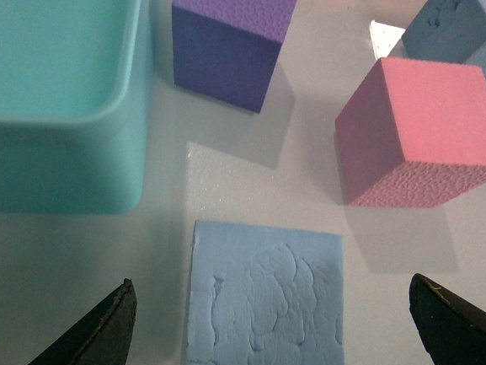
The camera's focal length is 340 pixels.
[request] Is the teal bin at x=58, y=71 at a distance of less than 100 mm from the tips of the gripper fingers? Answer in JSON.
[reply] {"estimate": false}
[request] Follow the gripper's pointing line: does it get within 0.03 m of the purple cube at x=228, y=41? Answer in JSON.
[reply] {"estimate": false}
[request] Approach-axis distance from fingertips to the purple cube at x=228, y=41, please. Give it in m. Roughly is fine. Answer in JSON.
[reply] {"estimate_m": 0.12}
